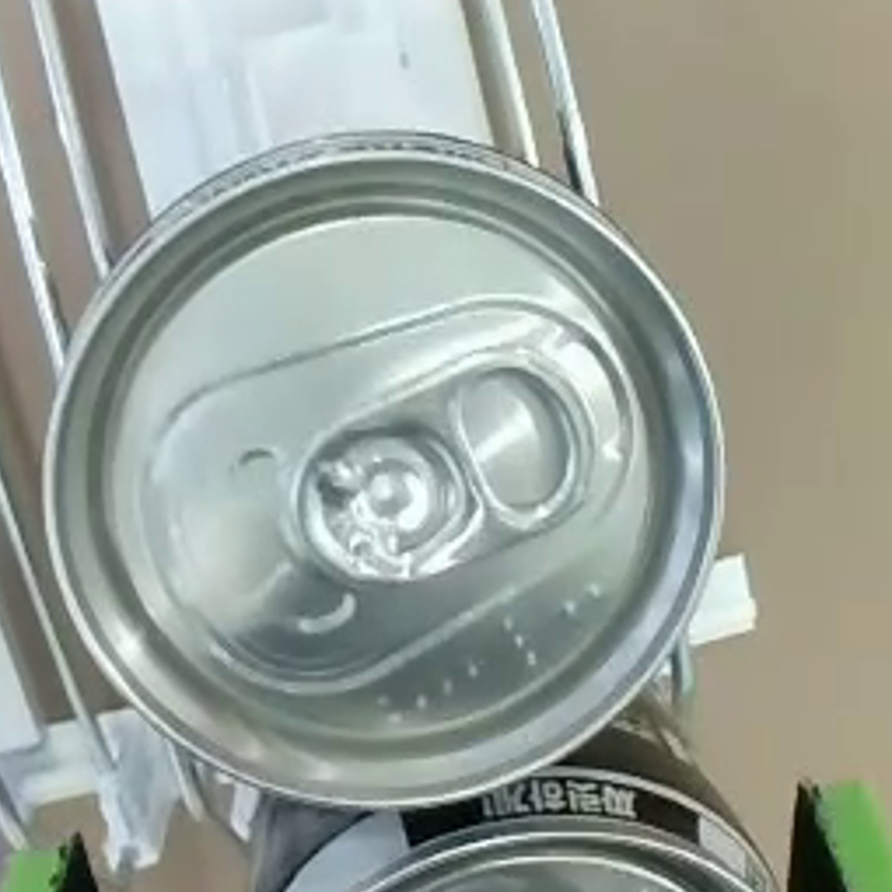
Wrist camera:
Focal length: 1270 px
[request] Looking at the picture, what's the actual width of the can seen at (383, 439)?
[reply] 5.4 cm.
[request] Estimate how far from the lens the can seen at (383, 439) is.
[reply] 10.0 cm.
